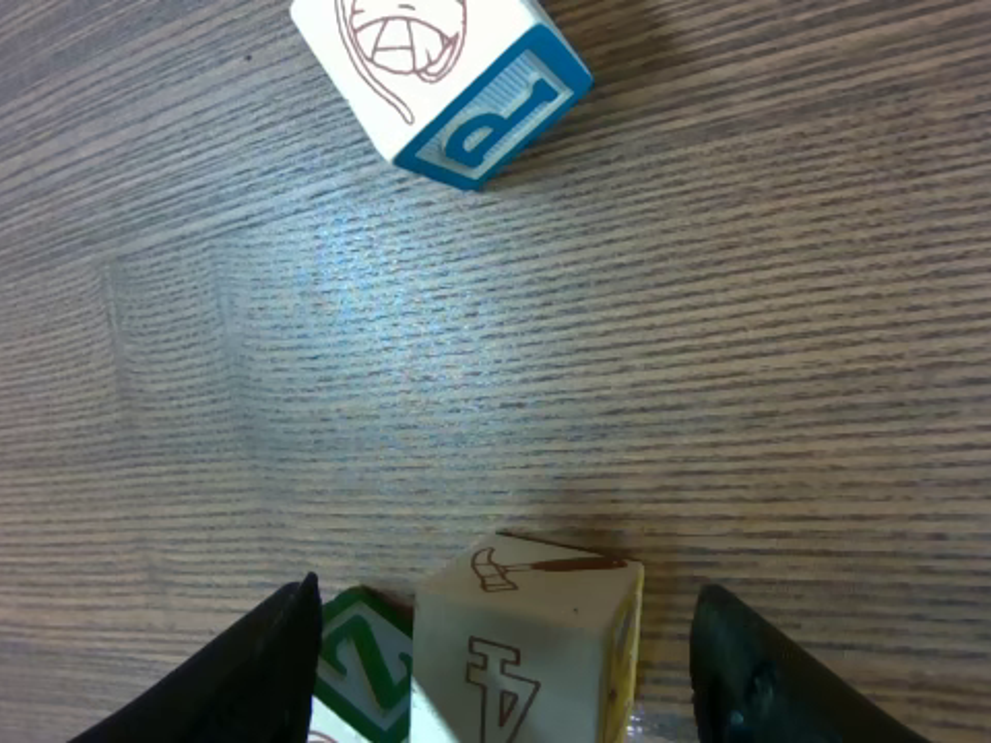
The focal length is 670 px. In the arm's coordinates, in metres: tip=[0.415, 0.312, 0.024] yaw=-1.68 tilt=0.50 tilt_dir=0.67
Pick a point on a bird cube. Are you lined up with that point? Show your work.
Bird cube: pixel (459, 73)
Spot straight below the gripper: (513, 606)
Error right in the picture ≈ -0.008 m
Error up in the picture ≈ 0.076 m
Picture right, in the arm's axes = (cos(yaw), sin(yaw)) = (cos(-1.68), sin(-1.68)) = (-0.109, -0.994)
Picture up, in the arm's axes = (-sin(yaw), cos(yaw)) = (0.994, -0.109)
Move = error right · picture right + error up · picture up = -0.008 · (-0.109, -0.994) + 0.076 · (0.994, -0.109) = (0.076, 0.000) m
New position = tip + move = (0.415, 0.312) + (0.076, 0.000) = (0.491, 0.312) m
Length of the move = √(0.076² + 0.000²) = 0.076 m
Lined up (within 0.02 m)? 0.076 ≥ 0.02, so no
